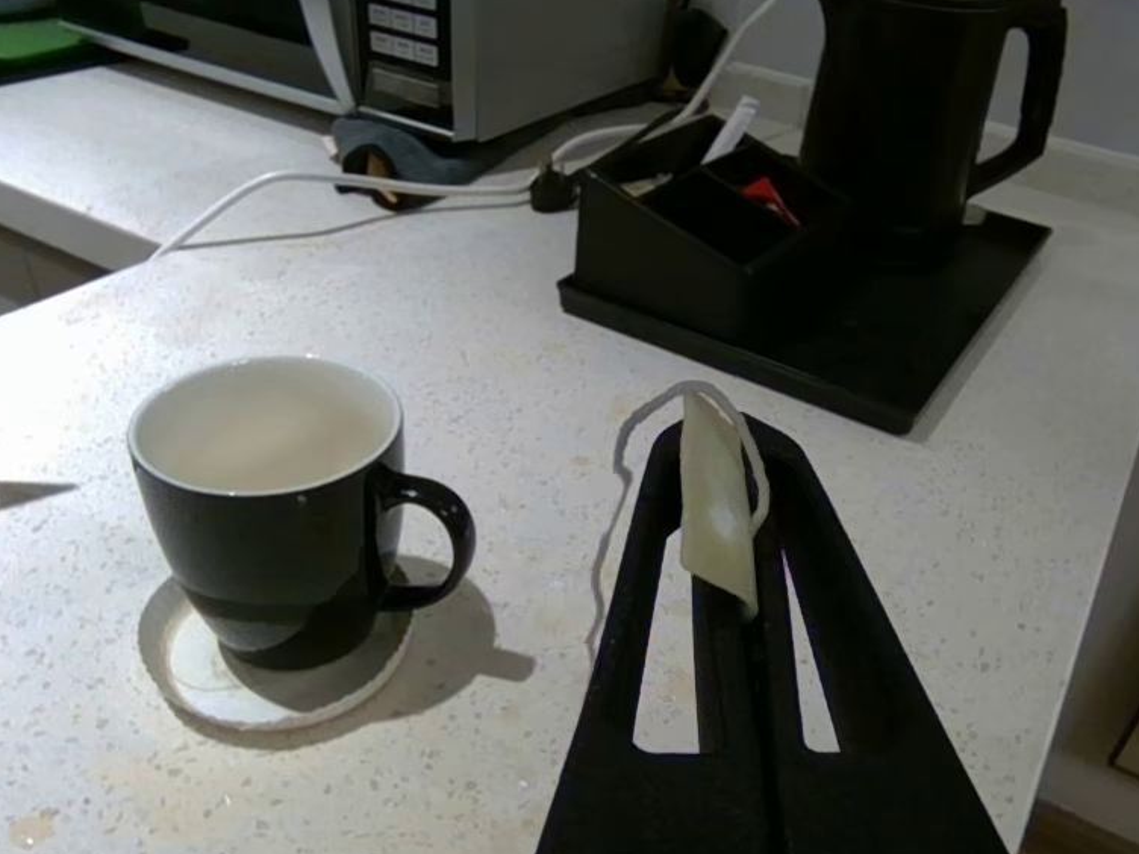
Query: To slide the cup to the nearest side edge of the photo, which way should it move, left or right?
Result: left
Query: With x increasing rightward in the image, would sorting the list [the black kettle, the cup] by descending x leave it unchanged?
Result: yes
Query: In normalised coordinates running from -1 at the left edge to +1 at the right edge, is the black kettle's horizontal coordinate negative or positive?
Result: positive
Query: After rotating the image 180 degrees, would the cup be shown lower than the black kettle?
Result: no
